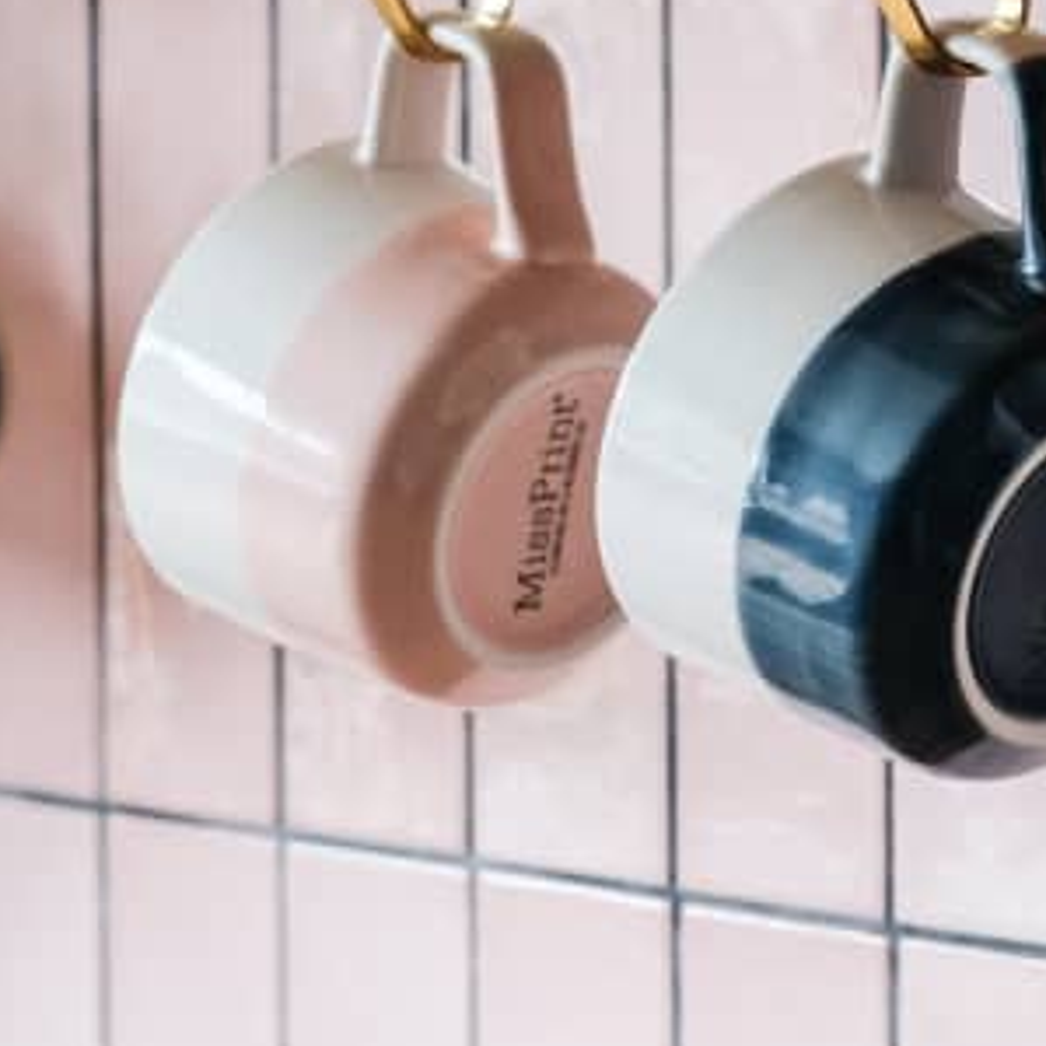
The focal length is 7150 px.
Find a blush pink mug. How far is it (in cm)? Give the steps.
Pixel: (393, 386)
Opposite edges: (344, 655), (470, 15)
Size in the image = √((470 - 344)² + (655 - 15)²) = 652 px
Real size ≈ 10.4 cm
Distance from the camera = focal length × real size / size in the image = 7150 × 10.4 / 652 = 114.0 cm
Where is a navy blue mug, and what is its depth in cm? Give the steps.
Pixel: (914, 442)
Opposite edges: (879, 743), (970, 36)
Size in the image = √((970 - 879)² + (743 - 36)²) = 713 px
Real size ≈ 10.7 cm
Distance from the camera = focal length × real size / size in the image = 7150 × 10.7 / 713 = 107.3 cm
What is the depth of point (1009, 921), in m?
1.229
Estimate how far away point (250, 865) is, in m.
1.347
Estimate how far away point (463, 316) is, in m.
1.134
